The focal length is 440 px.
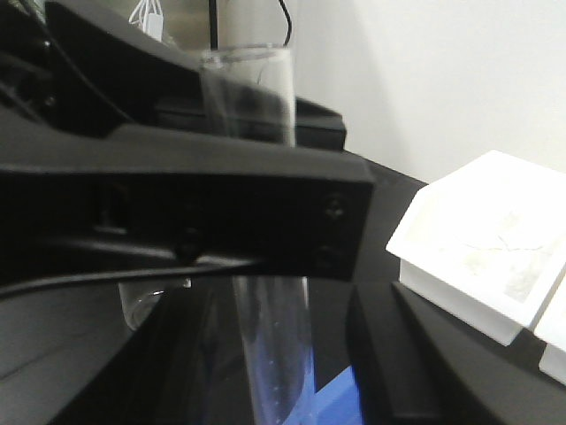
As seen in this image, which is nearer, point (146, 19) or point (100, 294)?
point (100, 294)

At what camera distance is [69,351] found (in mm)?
435

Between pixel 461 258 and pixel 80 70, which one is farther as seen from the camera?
pixel 461 258

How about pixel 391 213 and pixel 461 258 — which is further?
pixel 391 213

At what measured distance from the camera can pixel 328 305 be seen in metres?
0.508

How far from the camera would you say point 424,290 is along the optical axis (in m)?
0.501

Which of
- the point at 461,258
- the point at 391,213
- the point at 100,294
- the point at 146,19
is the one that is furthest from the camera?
the point at 146,19

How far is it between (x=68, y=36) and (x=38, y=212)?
7.9 cm

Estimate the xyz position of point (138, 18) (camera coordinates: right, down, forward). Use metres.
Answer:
(-0.253, -0.317, 0.774)

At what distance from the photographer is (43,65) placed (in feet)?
0.437

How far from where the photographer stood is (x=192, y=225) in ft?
0.234

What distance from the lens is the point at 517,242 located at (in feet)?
1.943

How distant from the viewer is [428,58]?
0.694 m

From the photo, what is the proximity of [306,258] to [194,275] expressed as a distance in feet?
0.067

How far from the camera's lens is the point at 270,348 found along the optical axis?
0.376ft

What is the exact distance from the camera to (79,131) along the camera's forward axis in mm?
133

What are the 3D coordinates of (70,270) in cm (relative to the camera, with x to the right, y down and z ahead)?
(-3.4, 1.2, 7.1)

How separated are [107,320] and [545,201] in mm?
548

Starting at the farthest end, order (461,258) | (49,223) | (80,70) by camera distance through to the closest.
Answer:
(461,258), (80,70), (49,223)

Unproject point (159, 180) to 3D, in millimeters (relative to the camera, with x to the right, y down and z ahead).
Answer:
(-19, -3, 67)

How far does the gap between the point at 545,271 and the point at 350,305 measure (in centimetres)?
38.5

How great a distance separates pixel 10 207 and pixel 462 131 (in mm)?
708
